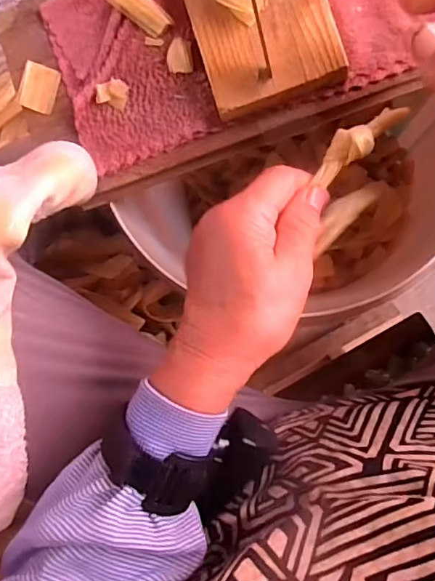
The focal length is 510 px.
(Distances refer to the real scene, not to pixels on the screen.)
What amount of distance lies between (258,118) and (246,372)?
187 mm

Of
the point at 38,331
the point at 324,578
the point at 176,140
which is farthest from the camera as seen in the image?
the point at 176,140

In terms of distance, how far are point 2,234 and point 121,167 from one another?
4.71 inches

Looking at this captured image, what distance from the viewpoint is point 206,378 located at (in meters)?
0.26

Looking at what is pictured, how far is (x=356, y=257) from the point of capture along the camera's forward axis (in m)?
0.51

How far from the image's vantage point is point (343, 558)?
240 mm

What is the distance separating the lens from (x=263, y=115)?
352mm

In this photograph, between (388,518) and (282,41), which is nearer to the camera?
(388,518)

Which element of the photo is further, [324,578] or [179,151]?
[179,151]

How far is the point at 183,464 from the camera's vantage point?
0.884 ft

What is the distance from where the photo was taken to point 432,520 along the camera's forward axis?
22.8cm

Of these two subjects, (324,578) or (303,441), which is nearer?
(324,578)

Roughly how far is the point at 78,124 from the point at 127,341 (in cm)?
16.2

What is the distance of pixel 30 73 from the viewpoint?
373 millimetres

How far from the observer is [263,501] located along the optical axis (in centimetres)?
30.7

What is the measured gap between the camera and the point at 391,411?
1.080 feet

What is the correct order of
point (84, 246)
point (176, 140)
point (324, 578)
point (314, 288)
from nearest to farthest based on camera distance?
point (324, 578)
point (176, 140)
point (314, 288)
point (84, 246)

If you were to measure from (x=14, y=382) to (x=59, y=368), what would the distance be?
2.7 centimetres

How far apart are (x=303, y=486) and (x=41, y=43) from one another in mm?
362

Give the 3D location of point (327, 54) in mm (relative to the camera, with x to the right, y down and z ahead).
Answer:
(73, -154, 325)

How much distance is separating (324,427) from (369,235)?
0.784 ft

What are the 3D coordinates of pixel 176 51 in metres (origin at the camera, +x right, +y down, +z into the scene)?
(-0.029, -0.167, 0.351)

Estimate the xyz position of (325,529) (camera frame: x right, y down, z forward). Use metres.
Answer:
(0.053, 0.117, 0.250)
